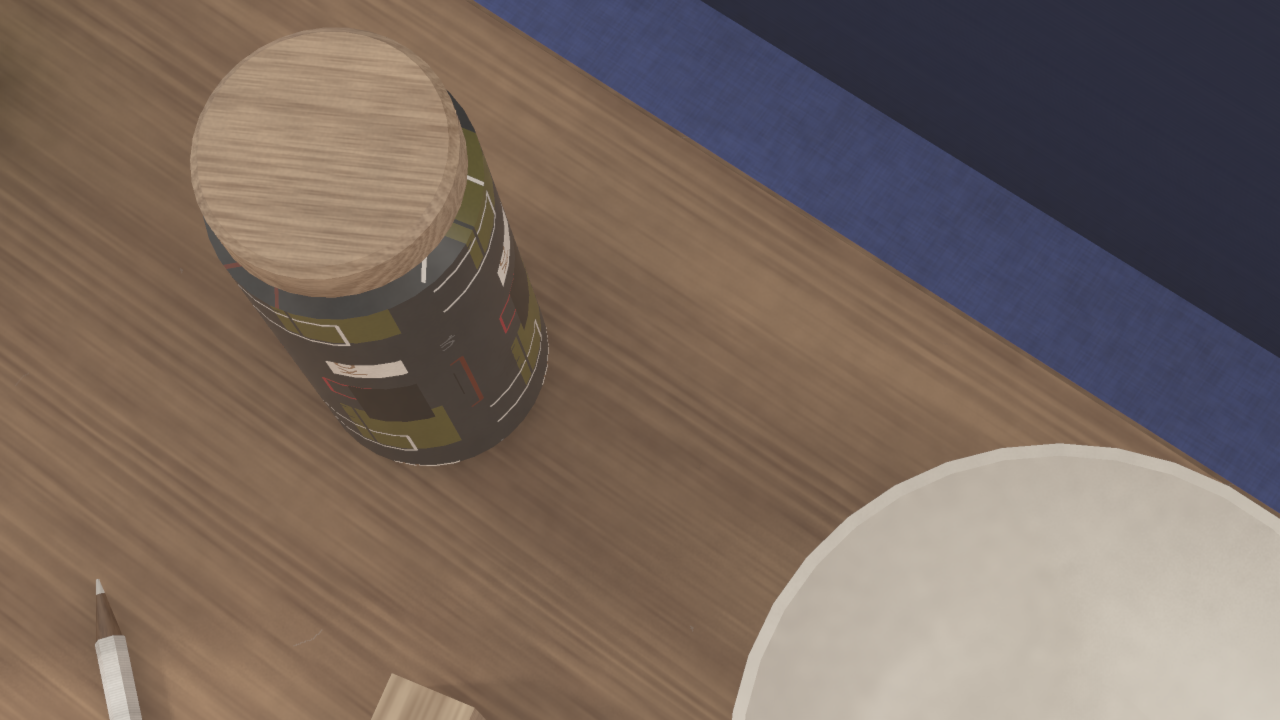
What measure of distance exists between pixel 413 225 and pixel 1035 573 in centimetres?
19.2

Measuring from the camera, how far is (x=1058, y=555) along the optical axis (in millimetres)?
546

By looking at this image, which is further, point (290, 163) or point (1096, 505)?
point (1096, 505)

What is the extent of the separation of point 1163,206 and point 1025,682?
2.086 ft

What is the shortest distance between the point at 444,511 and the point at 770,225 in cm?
11.6

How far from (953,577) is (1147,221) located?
66.4 centimetres

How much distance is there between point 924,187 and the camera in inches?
49.55

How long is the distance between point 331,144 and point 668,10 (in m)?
0.867

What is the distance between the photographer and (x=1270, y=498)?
118.9 cm

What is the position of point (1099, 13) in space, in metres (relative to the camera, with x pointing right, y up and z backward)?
(0.209, 0.158, -1.012)

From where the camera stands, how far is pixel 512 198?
1.989 ft

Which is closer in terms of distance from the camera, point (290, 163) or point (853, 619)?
point (290, 163)

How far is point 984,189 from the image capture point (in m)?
1.255

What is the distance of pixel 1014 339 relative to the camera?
4.026 feet

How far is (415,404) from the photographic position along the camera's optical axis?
52.7 centimetres

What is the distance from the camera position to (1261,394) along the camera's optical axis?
120.7 cm

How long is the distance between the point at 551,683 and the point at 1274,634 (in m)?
0.178

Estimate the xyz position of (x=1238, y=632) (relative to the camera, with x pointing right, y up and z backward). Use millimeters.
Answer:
(144, -66, -536)

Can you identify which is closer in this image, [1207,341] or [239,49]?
[239,49]

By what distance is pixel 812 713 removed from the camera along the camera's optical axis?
0.535 meters

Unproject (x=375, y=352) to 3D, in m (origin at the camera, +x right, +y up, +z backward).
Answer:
(-0.058, 0.002, -0.488)

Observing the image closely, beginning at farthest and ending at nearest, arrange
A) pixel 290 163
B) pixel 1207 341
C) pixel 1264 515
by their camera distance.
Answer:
pixel 1207 341 > pixel 1264 515 > pixel 290 163

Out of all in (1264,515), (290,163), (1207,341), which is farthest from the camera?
(1207,341)
